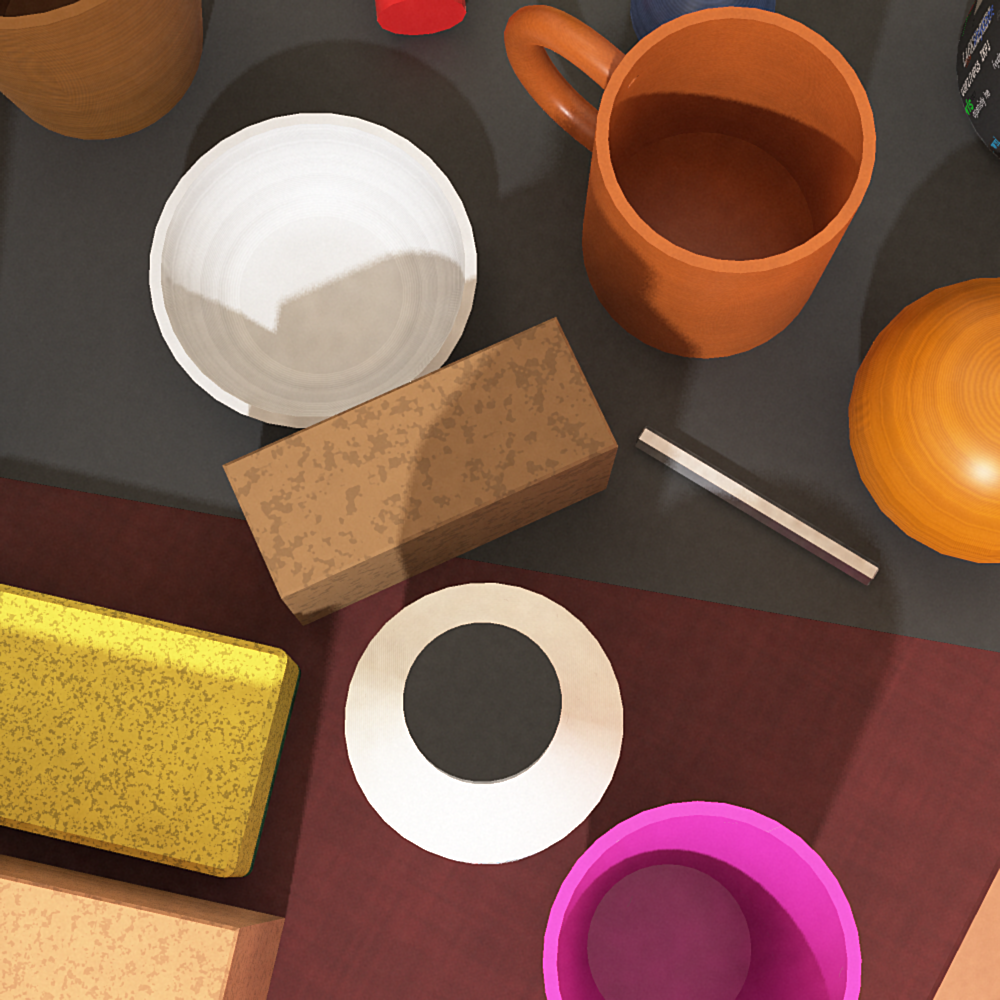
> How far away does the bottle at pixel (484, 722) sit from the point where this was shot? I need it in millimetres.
379 mm
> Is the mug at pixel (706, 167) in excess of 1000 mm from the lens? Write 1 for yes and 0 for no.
0
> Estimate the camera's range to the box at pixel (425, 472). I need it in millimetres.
495 mm
